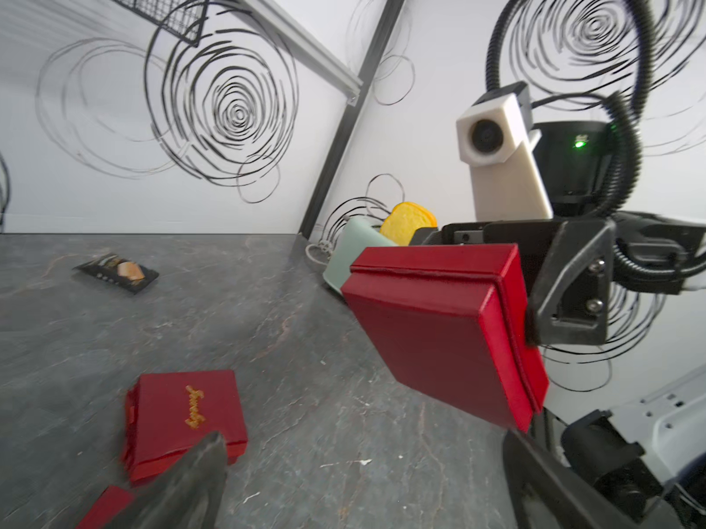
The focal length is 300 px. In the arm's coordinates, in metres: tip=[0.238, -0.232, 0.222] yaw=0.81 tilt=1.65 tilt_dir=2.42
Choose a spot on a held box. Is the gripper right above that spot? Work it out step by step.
Held box: pixel (437, 333)
Spot straight below the gripper: below the image
Error right in the image ~ 0.024 m
Error up in the image ~ 0.038 m
Image right, in the arm's axes = (cos(yaw), sin(yaw)) = (cos(0.81), sin(0.81)) = (0.689, 0.724)
Image up, in the arm's axes = (-sin(yaw), cos(yaw)) = (-0.724, 0.689)
Move = error right * image right + error up * image up = 0.024 * (0.689, 0.724) + 0.038 * (-0.724, 0.689) = (-0.011, 0.044) m
Target = tip + move = (0.238, -0.232) + (-0.011, 0.044) = (0.227, -0.188) m
Distance to move = sqrt((-0.011)**2 + 0.044**2) = 0.045 m
Lined up (within 0.02 m)? 0.045 >= 0.02, so no
